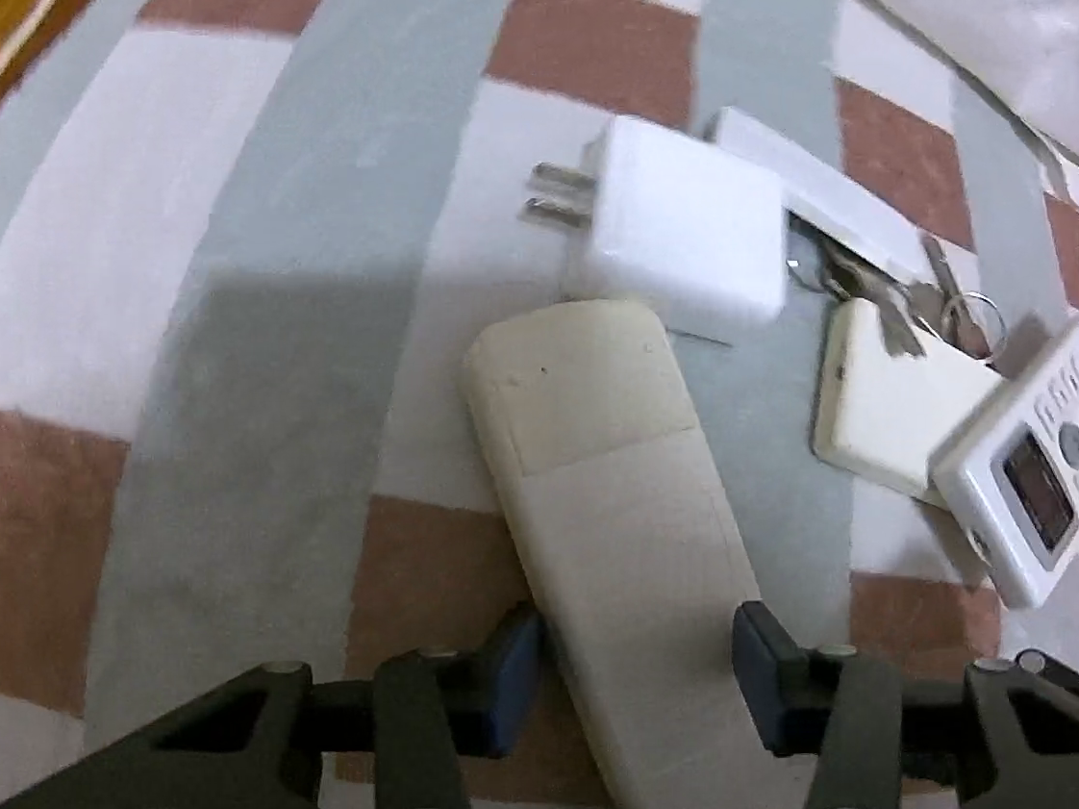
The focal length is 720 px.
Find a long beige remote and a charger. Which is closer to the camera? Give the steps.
Long beige remote: at (594, 447), depth: about 15.5 cm
Charger: at (680, 226), depth: about 17.6 cm
Compare the depths: 15.5 < 17.6
Closer to the camera: long beige remote
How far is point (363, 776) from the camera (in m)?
0.143
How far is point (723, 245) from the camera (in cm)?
18.1
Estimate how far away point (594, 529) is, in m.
0.151
